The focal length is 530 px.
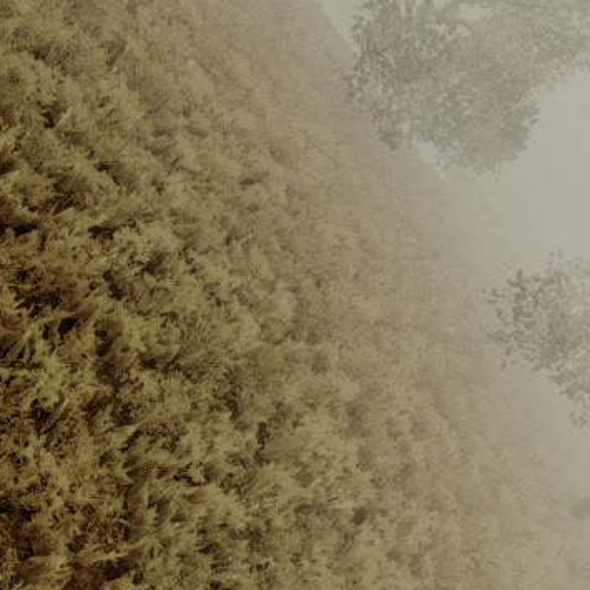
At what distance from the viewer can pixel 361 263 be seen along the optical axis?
1168cm

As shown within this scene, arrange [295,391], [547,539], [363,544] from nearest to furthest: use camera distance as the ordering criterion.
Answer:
[363,544]
[295,391]
[547,539]

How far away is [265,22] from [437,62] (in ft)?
17.7

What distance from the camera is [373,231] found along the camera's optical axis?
12055mm

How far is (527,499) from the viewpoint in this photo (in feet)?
37.4

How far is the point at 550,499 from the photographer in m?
13.3

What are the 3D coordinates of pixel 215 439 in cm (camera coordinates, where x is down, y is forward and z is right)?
(135, 521, -73)

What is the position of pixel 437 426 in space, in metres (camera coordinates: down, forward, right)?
(2.31, 9.47, 2.58)

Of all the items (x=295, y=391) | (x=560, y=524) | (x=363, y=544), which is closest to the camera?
(x=363, y=544)

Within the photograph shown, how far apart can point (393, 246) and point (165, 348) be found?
8784 mm

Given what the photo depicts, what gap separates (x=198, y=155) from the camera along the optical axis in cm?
753

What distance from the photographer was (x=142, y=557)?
12.8ft

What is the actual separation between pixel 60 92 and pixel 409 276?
955 centimetres

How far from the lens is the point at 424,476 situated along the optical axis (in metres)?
8.41

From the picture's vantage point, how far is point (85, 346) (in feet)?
14.7

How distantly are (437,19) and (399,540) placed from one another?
15.2 m

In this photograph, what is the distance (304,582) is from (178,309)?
286 centimetres

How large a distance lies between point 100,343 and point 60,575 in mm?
1845

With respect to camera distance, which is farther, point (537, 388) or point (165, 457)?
point (537, 388)

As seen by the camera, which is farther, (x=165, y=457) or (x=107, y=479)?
(x=165, y=457)

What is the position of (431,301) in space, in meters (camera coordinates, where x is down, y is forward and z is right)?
(0.14, 13.68, 3.60)

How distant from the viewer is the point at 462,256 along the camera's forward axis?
21897mm

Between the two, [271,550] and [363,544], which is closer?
[271,550]
